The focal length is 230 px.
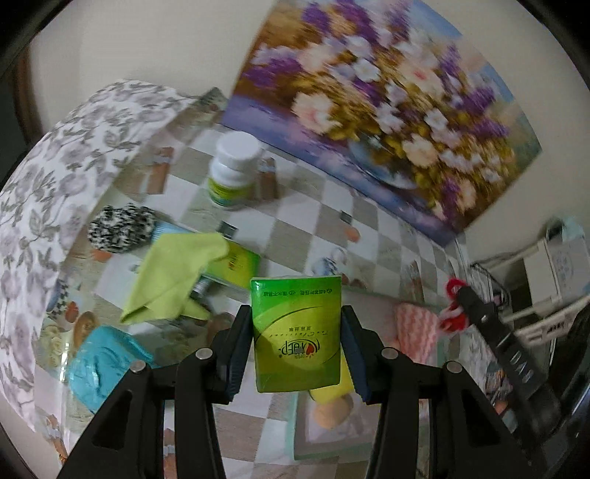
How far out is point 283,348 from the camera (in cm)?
10.8

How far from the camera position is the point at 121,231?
21.0cm

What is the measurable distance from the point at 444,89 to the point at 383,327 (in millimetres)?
428

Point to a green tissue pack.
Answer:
(296, 335)

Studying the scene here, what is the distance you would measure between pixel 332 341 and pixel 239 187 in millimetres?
217

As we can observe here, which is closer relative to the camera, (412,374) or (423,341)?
(412,374)

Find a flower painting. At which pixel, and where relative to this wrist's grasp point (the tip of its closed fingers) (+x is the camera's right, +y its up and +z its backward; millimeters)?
(387, 107), offset (160, 284, -173)

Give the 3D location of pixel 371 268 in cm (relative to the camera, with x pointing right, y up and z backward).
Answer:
(13.2, -2.6, -37.2)

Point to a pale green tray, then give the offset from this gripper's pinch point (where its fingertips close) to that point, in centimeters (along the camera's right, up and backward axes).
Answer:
[301, 431], offset (1.0, -19.5, -9.5)

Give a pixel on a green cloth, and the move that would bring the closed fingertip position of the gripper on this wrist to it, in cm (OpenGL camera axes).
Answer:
(173, 273), offset (-13.2, 1.3, -9.3)

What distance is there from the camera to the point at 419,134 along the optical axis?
1.067 ft

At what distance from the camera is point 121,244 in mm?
214

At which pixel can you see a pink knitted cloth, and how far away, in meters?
[415,332], 0.293 meters

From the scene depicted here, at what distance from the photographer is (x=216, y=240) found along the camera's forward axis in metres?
0.232

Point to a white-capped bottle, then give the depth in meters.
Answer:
(232, 169), 0.239 meters

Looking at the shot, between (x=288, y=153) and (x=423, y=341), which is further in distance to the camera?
(x=288, y=153)

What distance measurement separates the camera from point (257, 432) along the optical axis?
210 mm

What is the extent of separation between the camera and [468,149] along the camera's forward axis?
313 millimetres

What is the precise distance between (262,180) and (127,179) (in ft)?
0.715

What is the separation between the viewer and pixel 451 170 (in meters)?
0.357

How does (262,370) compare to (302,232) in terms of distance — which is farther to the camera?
(302,232)

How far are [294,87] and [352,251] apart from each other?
0.986 ft

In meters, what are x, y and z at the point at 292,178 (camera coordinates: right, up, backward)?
(-0.002, 0.132, -0.383)
